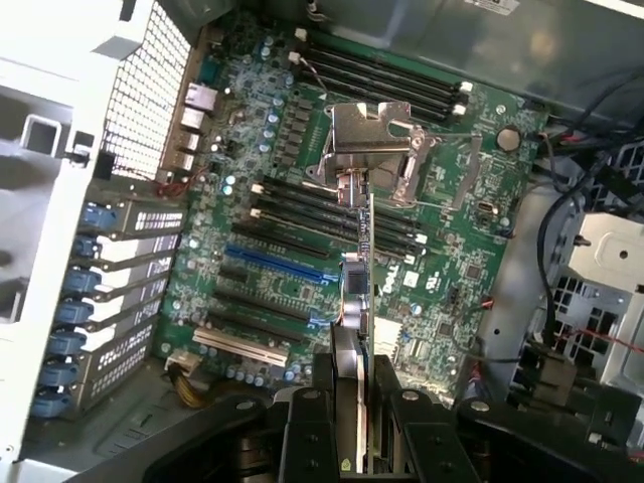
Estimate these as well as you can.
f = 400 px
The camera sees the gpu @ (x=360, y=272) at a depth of 149 millimetres.
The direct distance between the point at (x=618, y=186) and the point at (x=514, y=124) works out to 96 millimetres.
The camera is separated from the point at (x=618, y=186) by 315 millimetres.
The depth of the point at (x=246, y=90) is 347 millimetres.
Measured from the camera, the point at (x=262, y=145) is 342 millimetres away.
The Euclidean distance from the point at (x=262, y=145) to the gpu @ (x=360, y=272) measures 226 millimetres.
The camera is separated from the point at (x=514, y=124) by 348 millimetres.
